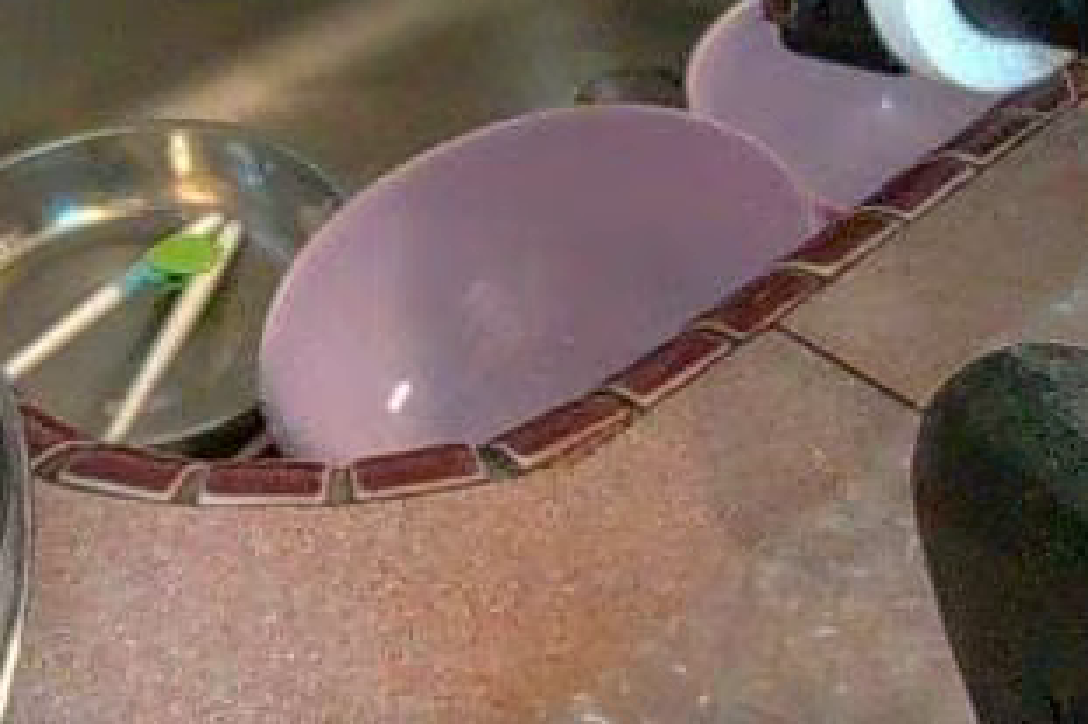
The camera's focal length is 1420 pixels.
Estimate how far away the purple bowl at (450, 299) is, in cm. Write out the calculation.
Physical span: about 15.1 cm
Edges: (263, 393), (757, 146)
Apparent span = sqrt((757 - 263)^2 + (393 - 146)^2) = 552 px
Depth = focal length * physical span / apparent span = 1420 * 15.1 / 552 = 38.8 cm
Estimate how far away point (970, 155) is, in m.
0.23
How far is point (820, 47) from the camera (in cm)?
25.0
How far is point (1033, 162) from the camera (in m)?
0.23
